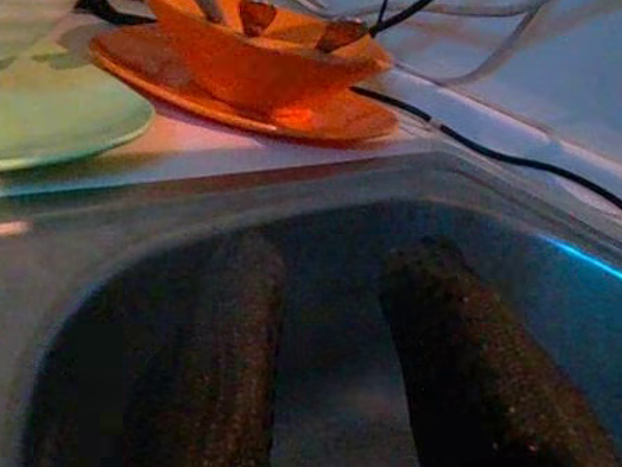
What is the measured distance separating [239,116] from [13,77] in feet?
0.42

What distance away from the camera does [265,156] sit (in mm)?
327

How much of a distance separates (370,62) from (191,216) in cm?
16.8

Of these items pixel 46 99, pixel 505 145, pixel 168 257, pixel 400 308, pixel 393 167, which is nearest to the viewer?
pixel 400 308

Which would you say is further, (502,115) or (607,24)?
(502,115)

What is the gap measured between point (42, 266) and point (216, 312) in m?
0.12

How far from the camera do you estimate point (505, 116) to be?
1.555 feet

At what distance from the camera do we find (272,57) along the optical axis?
323 mm

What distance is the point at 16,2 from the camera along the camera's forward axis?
0.709 feet

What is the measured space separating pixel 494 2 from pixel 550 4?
0.04 metres

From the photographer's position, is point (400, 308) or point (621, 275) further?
point (621, 275)

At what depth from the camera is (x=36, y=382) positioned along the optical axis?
0.14m

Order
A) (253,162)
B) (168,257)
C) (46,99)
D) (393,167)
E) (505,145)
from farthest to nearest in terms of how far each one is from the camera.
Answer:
(505,145) > (393,167) > (253,162) > (46,99) > (168,257)

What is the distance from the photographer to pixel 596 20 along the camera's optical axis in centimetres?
41.4

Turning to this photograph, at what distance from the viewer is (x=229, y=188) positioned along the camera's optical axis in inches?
10.75

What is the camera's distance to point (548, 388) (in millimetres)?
65

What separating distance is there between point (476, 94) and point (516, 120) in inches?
1.70

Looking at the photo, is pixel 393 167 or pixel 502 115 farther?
pixel 502 115

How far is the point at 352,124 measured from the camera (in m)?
0.39

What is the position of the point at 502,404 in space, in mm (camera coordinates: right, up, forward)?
(22, -19, 64)

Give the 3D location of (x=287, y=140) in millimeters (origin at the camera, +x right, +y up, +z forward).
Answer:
(-15, 60, 360)

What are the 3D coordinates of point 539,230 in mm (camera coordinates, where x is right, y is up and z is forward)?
(149, 2, 370)

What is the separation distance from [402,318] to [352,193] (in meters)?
0.24
